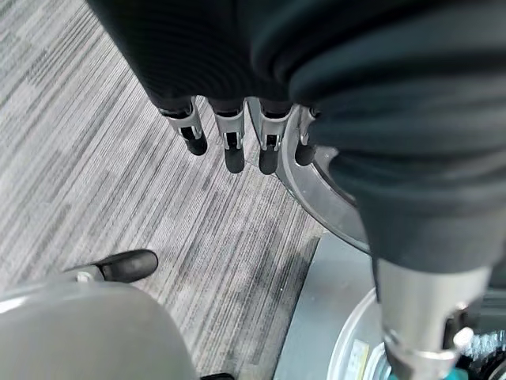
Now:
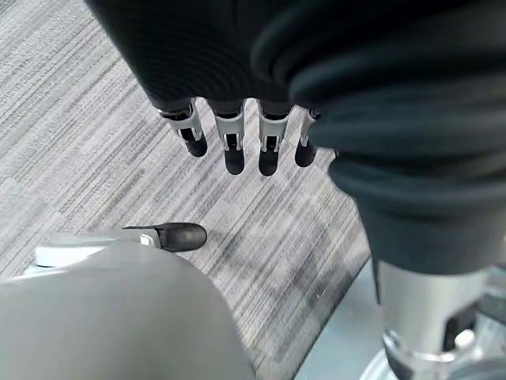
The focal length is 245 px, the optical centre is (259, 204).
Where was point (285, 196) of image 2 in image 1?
[231, 201]
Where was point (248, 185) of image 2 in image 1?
[191, 197]
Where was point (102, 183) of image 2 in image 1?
[22, 228]
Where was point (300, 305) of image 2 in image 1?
[266, 302]
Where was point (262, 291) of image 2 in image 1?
[228, 299]
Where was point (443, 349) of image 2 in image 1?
moved
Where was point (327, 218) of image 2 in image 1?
[274, 213]
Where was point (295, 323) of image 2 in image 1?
[265, 320]
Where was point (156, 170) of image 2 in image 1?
[84, 202]
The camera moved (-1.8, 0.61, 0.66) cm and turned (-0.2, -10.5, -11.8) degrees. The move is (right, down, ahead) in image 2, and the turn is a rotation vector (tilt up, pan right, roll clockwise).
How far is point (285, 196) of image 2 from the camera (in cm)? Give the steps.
Same point in image 1: (231, 201)
Lens distortion: small
With the camera's turn undone = (231, 201) rotated by (0.2, 10.5, 11.8) degrees = (277, 199)
Disparity in x = 277 − 285 = -8 px, too small to triangulate
Depth by eye ≈ 55.3 cm
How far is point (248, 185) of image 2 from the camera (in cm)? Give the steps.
Same point in image 1: (191, 197)
Lens distortion: small
With the camera's turn undone = (191, 197) rotated by (0.2, 10.5, 11.8) degrees = (240, 188)
Disparity in x = 240 − 248 = -8 px, too small to triangulate
Depth by eye ≈ 53.9 cm
